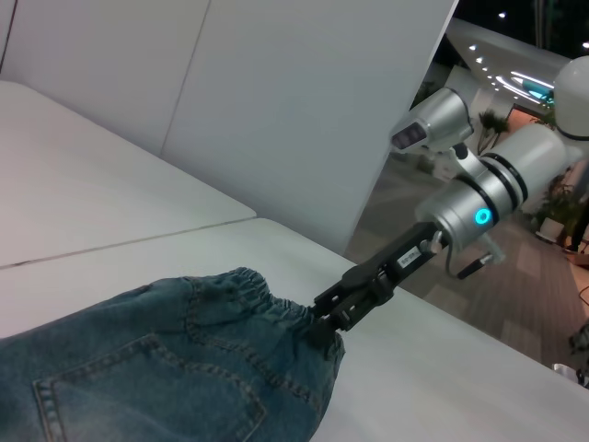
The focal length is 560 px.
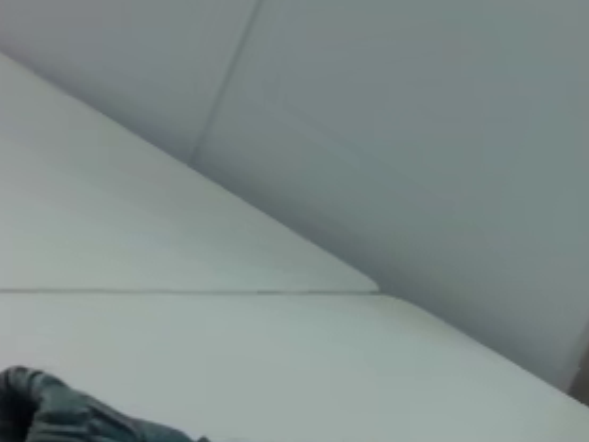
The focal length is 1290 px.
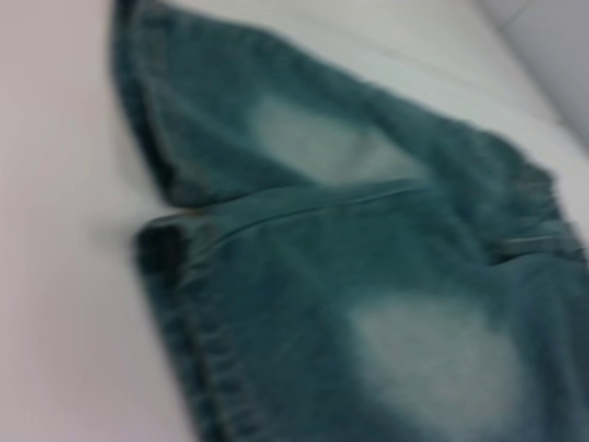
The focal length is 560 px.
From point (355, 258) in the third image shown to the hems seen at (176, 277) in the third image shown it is 11.9 centimetres.
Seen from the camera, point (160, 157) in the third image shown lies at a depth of 30.3 centimetres.
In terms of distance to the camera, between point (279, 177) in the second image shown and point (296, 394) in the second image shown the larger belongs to point (279, 177) in the second image shown.
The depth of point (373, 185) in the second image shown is 101.4 centimetres.
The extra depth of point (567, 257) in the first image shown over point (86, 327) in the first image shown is 493.6 centimetres.
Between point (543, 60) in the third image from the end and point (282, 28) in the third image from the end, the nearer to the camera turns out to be point (282, 28) in the third image from the end.
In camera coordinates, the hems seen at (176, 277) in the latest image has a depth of 26.2 centimetres.
